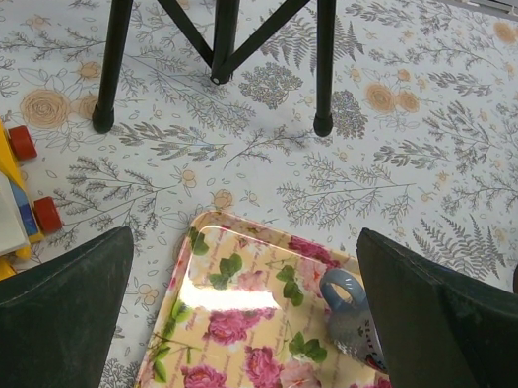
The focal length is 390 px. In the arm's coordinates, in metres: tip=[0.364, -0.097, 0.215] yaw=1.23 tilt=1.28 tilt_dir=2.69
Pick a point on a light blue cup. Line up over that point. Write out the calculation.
Light blue cup: at (352, 331)
Where the gripper would land: (174, 293)
Error right in the image ≈ 0.127 m
Error up in the image ≈ -0.028 m
Image right, in the arm's axes = (cos(yaw), sin(yaw)) = (cos(1.23), sin(1.23)) = (0.334, 0.942)
Image up, in the arm's axes = (-sin(yaw), cos(yaw)) = (-0.942, 0.334)
Move = error right · image right + error up · image up = 0.127 · (0.334, 0.942) + (-0.028) · (-0.942, 0.334) = (0.069, 0.110) m
Target = tip + move = (0.364, -0.097) + (0.069, 0.110) = (0.433, 0.013) m
Distance to move = √(0.069² + 0.110²) = 0.130 m
Already lined up (within 0.02 m)? 0.130 ≥ 0.02, so no
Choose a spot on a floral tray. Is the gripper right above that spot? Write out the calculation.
Floral tray: at (240, 351)
Where the gripper would land: (174, 293)
Error right in the image ≈ 0.059 m
Error up in the image ≈ -0.043 m
Image right, in the arm's axes = (cos(yaw), sin(yaw)) = (cos(1.23), sin(1.23)) = (0.334, 0.942)
Image up, in the arm's axes = (-sin(yaw), cos(yaw)) = (-0.942, 0.334)
Move = error right · image right + error up · image up = 0.059 · (0.334, 0.942) + (-0.043) · (-0.942, 0.334) = (0.060, 0.041) m
Target = tip + move = (0.364, -0.097) + (0.060, 0.041) = (0.424, -0.056) m
Distance to move = √(0.060² + 0.041²) = 0.073 m
Lined up (within 0.02 m)? 0.073 ≥ 0.02, so no
